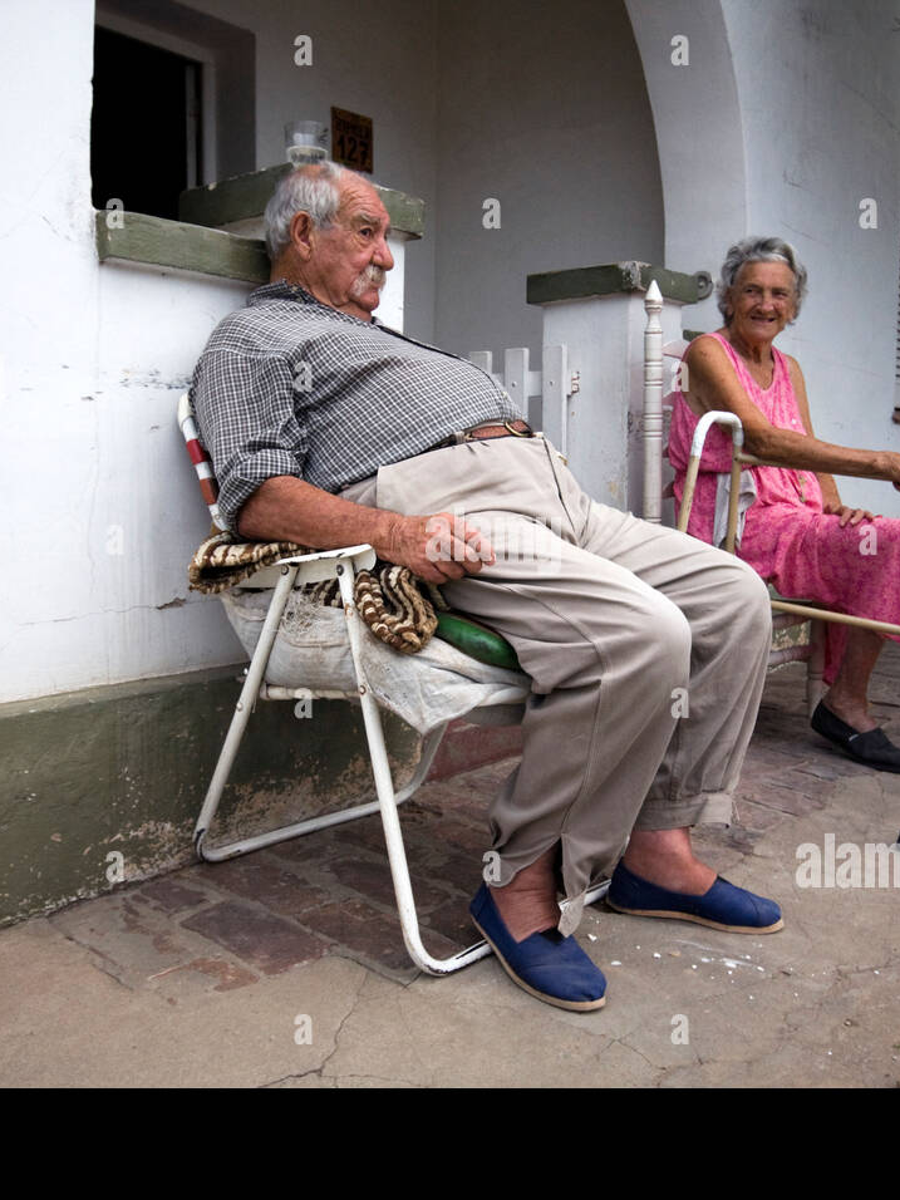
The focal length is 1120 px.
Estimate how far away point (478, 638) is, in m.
2.025
